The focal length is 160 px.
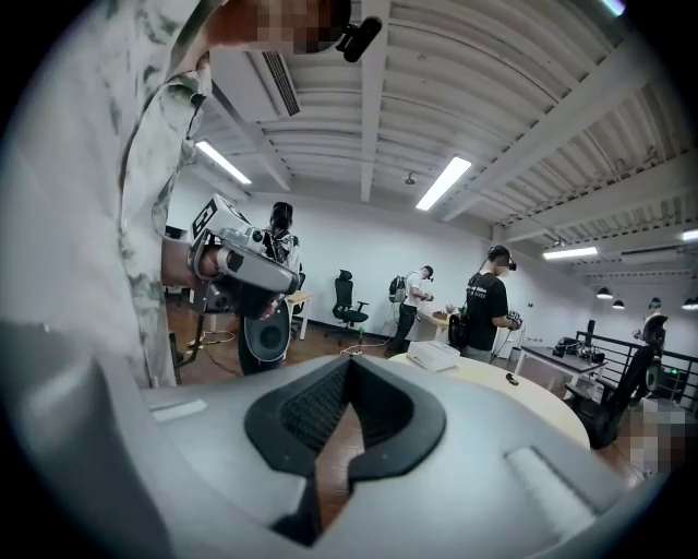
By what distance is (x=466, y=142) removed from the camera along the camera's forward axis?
1.409 meters

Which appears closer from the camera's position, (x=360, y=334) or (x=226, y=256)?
(x=226, y=256)

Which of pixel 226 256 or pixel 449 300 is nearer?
pixel 226 256

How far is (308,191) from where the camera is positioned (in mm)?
3188

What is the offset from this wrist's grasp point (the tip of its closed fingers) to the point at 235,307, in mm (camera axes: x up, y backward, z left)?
(14, -70, 137)

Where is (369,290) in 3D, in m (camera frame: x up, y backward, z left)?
(-0.298, -3.199, -0.333)

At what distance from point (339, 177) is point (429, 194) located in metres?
1.848

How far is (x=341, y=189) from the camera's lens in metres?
3.150

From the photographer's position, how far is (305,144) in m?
2.098

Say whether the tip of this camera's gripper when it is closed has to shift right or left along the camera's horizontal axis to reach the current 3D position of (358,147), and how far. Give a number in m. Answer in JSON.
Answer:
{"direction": "right", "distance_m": 0.095}

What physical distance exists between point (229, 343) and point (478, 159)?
4008mm

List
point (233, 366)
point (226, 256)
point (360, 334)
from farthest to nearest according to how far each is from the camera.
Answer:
point (360, 334) → point (233, 366) → point (226, 256)

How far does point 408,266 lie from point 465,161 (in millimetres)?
2187

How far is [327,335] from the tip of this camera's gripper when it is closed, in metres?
2.935

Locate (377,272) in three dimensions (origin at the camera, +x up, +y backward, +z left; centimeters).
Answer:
(6.5, -319.0, -50.3)

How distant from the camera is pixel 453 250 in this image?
3094 mm

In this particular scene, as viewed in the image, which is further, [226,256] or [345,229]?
[345,229]

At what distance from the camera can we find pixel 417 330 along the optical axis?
10.144 ft

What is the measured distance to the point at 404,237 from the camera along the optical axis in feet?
10.358

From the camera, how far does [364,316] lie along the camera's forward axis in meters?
2.829

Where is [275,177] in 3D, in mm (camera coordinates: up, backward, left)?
(1864, -2691, 1455)

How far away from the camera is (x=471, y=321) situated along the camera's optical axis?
1.066 meters

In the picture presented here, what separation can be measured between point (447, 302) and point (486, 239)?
1.725m

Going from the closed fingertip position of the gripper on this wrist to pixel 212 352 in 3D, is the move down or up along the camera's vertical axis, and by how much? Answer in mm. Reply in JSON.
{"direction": "down", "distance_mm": 802}

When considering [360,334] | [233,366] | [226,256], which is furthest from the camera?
[360,334]

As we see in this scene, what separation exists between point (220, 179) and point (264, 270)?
12.514 feet

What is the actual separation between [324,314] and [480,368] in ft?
9.261
